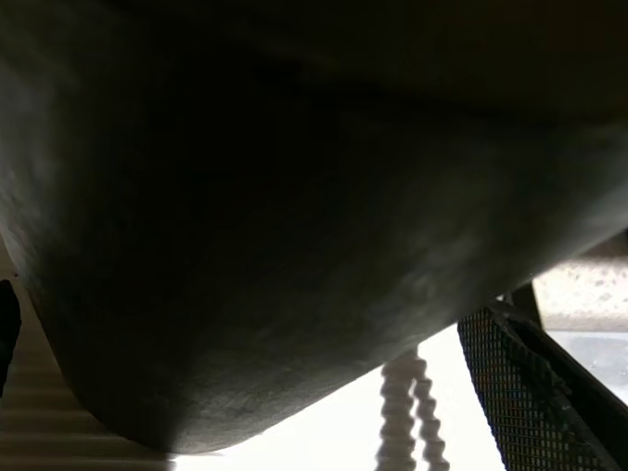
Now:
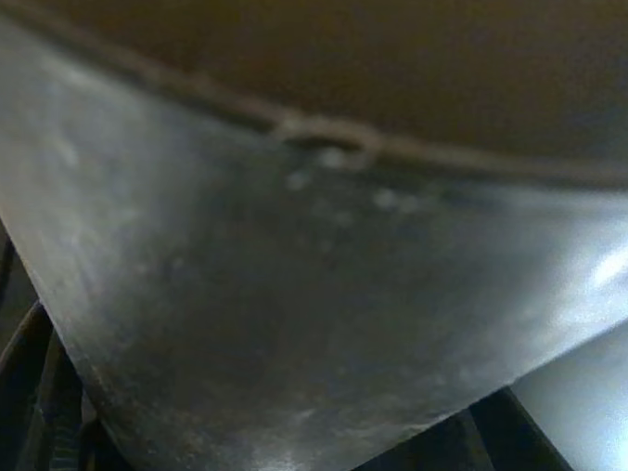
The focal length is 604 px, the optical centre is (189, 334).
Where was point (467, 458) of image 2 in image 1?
on the gripper
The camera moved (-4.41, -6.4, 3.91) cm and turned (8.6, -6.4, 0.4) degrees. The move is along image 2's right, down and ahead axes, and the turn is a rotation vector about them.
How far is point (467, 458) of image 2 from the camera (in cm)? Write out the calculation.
Match in image 1: it moves with the camera, so can't triangulate
Depth by eye ≈ 7.2 cm
